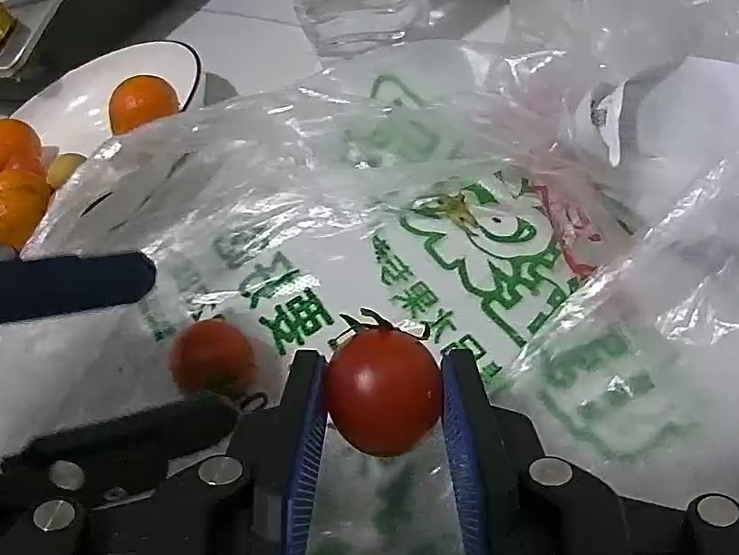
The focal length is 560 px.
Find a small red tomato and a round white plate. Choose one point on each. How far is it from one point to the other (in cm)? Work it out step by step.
Small red tomato: pixel (381, 380), depth: about 11.1 cm
Round white plate: pixel (70, 110), depth: about 31.9 cm
Gap across the image: about 22.8 cm
Depth gap = 31.9 - 11.1 = 20.8 cm
Total distance = sqrt(gap across the image^2 + depth gap^2) = sqrt(22.8^2 + 20.8^2) = 30.9 cm
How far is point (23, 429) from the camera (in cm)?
17.0
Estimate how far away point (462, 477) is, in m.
0.088
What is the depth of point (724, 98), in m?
0.132
